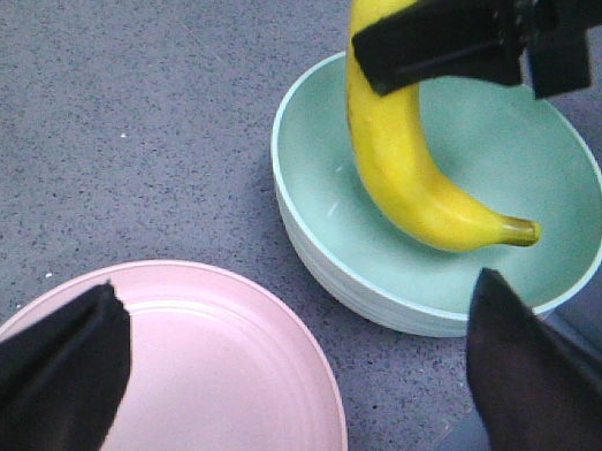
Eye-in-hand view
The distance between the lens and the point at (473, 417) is 0.33 meters.
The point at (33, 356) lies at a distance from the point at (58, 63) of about 0.42 meters.
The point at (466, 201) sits 0.33 meters from the camera.
